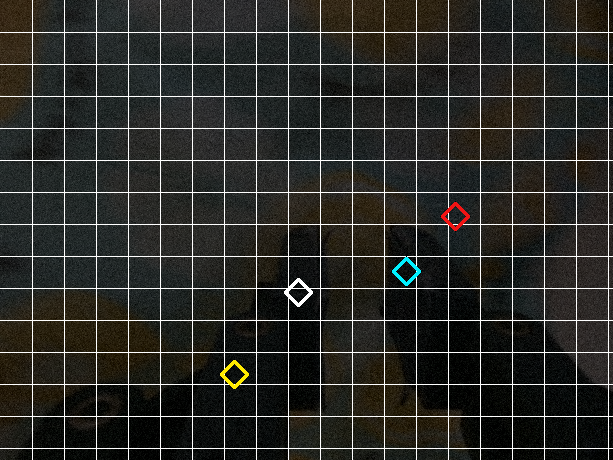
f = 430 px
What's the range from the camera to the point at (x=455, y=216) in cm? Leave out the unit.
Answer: 18.5
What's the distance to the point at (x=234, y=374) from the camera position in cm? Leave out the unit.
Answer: 6.1
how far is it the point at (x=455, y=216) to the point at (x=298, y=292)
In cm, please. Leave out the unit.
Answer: 12.6
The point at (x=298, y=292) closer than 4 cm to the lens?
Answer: No
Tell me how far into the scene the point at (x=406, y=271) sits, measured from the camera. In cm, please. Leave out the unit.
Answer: 9.2
